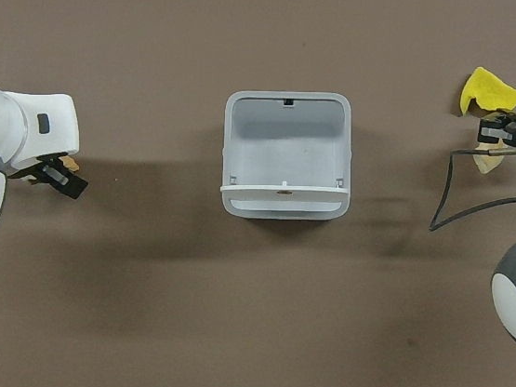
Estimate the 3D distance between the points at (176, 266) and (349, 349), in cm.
25.7
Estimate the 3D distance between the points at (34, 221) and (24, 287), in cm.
8.8
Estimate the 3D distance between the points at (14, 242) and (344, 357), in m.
0.47
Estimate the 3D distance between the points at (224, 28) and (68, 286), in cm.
41.3
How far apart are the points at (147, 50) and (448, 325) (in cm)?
56.1
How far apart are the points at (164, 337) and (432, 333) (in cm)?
35.9
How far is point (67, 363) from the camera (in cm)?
84.2
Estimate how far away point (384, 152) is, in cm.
88.5
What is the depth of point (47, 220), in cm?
85.9
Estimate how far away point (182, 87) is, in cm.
89.4
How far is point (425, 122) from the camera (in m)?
0.89
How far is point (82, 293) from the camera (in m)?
0.85
